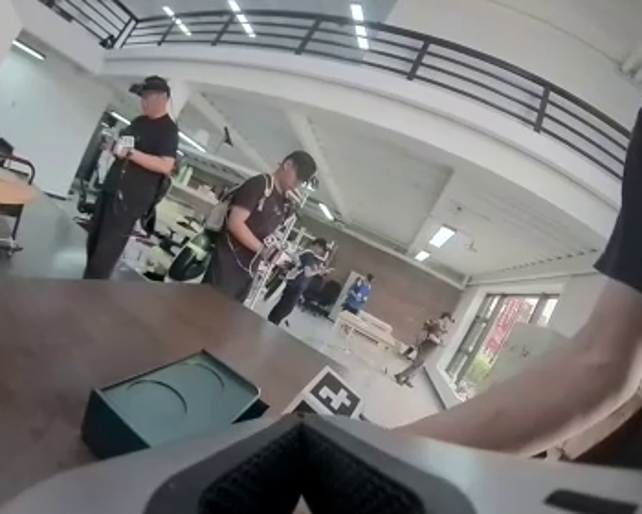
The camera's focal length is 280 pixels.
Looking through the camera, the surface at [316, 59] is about 2.426 m away.
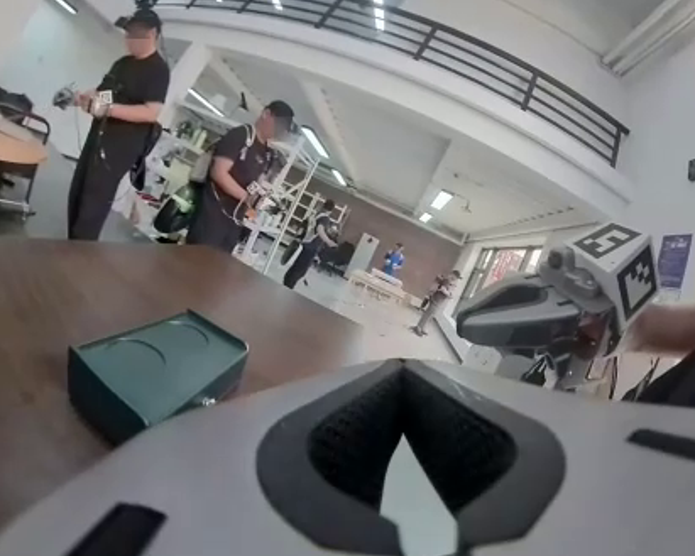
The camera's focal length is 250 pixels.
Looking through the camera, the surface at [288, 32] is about 1.984 m away.
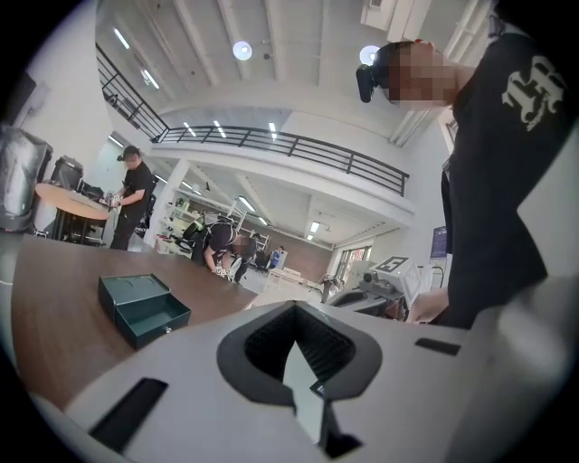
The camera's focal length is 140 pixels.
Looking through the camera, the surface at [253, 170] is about 2.460 m away.
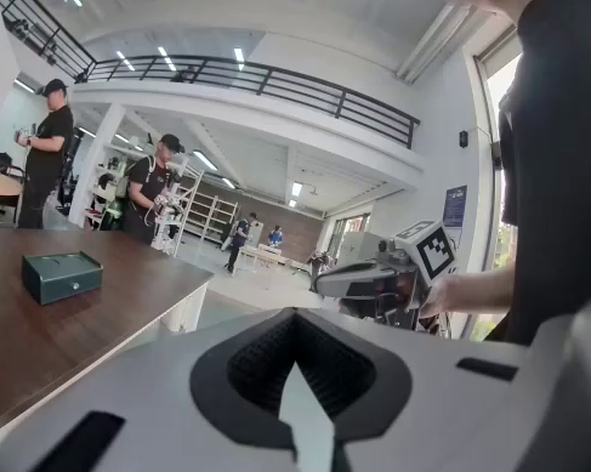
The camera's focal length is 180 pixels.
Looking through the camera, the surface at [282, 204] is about 4.823 m away.
